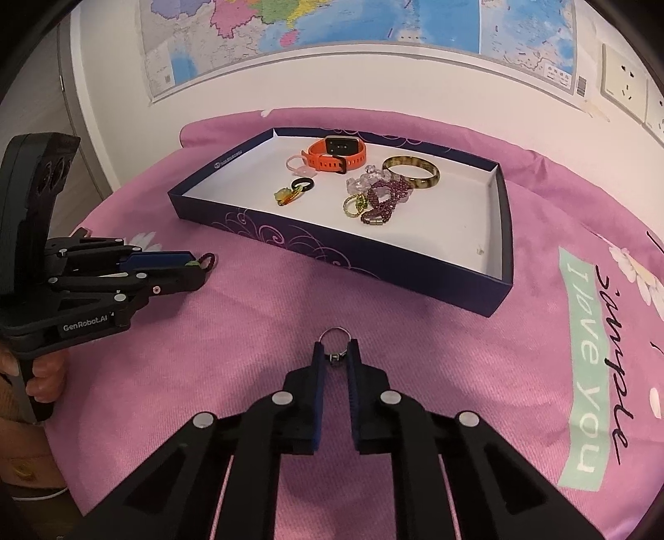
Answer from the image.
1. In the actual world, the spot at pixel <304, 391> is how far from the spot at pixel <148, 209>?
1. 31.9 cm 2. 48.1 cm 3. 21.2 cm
1. 31.9 cm
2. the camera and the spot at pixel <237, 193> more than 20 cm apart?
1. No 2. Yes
2. Yes
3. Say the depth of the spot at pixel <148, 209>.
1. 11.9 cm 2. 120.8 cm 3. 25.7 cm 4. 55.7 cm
3. 25.7 cm
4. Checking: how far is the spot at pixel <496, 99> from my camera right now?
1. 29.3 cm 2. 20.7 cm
2. 20.7 cm
